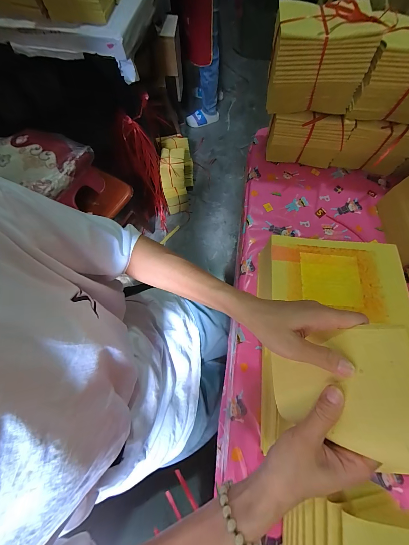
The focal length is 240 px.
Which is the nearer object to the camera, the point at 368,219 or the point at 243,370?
the point at 243,370

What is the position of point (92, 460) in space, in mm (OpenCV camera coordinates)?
(-108, 180, 278)

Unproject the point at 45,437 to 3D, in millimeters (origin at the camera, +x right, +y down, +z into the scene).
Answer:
(-121, 124, 219)

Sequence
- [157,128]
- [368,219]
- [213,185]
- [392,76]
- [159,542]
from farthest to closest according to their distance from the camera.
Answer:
[213,185]
[157,128]
[368,219]
[392,76]
[159,542]

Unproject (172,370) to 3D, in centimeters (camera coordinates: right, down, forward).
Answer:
(-6.3, 20.7, 57.8)

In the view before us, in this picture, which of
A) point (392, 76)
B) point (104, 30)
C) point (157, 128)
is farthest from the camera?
point (157, 128)

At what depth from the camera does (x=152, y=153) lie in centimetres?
102.0

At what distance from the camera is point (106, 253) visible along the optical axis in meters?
0.314

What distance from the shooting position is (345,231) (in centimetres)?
50.2

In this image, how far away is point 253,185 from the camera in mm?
548

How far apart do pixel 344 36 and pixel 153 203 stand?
1136 millimetres

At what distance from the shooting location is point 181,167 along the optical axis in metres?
1.125

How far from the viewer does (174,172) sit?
3.746 feet

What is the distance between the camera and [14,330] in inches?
8.03

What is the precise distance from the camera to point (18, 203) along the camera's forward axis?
0.752 ft

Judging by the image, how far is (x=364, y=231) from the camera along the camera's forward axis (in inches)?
19.79

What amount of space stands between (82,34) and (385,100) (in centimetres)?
81.8

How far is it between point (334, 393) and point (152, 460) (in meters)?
0.438

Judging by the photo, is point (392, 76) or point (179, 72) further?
point (179, 72)

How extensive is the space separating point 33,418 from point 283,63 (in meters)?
0.555

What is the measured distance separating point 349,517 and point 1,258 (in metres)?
0.445

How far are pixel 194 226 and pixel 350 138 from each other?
3.304ft
